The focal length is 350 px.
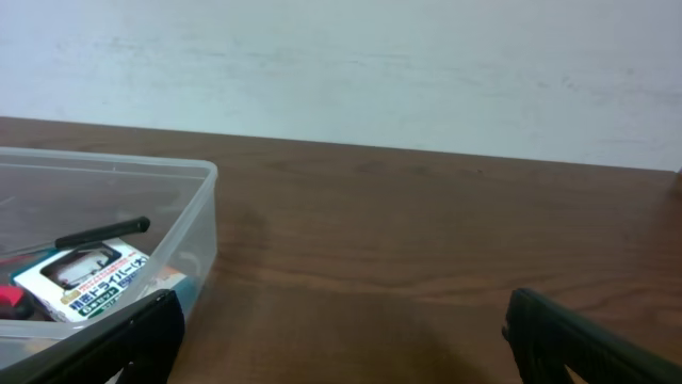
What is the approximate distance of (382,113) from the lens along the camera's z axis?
1.876 feet

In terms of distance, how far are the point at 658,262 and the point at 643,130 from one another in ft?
0.925

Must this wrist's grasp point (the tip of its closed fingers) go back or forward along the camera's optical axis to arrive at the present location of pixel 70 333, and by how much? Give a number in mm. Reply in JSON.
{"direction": "forward", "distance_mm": 68}

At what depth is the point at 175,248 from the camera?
0.239 m

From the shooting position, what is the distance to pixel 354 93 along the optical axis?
0.557 metres

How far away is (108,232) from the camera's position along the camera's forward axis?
0.302m

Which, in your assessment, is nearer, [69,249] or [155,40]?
[69,249]

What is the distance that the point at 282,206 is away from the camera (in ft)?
1.445

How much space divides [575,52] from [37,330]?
0.655 m

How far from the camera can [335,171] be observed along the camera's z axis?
0.529m

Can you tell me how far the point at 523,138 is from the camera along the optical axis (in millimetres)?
578

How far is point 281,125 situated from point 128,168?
313mm

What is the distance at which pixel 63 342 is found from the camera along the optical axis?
0.064 meters

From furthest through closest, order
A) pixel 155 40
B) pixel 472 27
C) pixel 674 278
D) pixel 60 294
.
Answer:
pixel 155 40
pixel 472 27
pixel 674 278
pixel 60 294

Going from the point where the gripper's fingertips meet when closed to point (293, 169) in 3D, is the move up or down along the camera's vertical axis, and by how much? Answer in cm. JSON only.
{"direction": "up", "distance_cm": 6.7}

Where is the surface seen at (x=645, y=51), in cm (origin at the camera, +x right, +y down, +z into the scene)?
(44.3, -20.0, 49.4)

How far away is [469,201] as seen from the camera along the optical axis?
1.570 ft

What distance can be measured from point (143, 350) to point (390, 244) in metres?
0.327

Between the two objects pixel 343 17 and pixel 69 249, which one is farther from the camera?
pixel 343 17

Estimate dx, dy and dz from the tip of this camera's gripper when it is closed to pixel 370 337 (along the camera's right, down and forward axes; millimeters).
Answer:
(27, 86, 188)

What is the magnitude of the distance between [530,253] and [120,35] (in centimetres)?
65.9

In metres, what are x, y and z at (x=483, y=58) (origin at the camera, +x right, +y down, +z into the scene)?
(0.218, -0.198, 0.514)

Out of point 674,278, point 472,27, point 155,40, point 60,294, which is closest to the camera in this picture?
point 60,294

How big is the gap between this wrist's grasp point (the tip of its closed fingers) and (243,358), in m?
0.203

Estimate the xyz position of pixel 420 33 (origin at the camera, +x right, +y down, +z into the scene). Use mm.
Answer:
(120, -229, 502)

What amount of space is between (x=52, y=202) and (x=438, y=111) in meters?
0.520

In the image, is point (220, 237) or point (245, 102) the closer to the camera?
point (220, 237)
